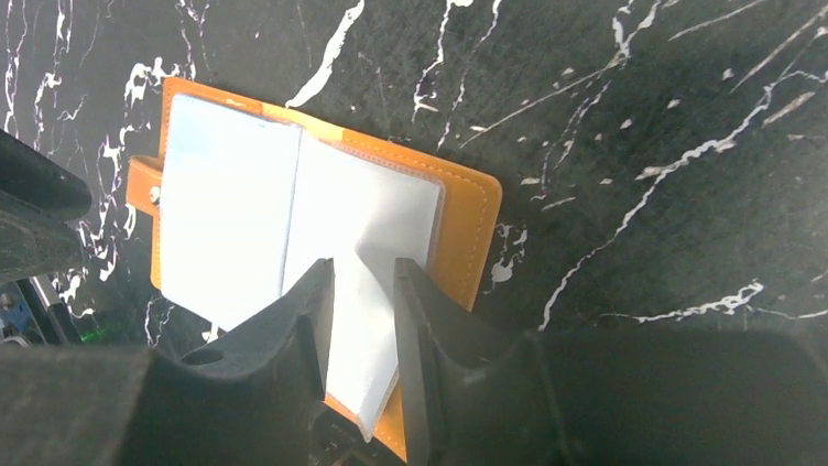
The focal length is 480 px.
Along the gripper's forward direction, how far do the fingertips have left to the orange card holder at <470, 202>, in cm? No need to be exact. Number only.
1
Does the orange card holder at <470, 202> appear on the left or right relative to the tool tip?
right
